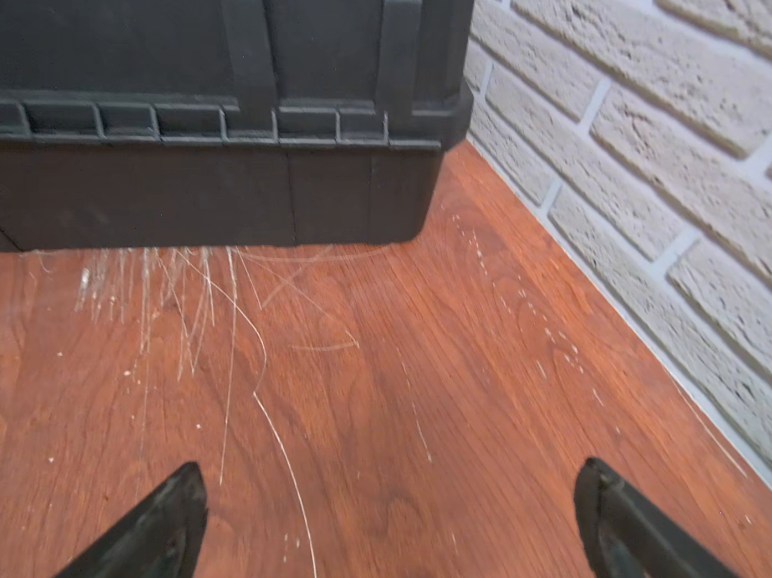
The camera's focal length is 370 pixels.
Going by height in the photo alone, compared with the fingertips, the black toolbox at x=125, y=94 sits higher.
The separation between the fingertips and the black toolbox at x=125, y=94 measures 20 centimetres.
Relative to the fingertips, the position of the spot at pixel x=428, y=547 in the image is lower.
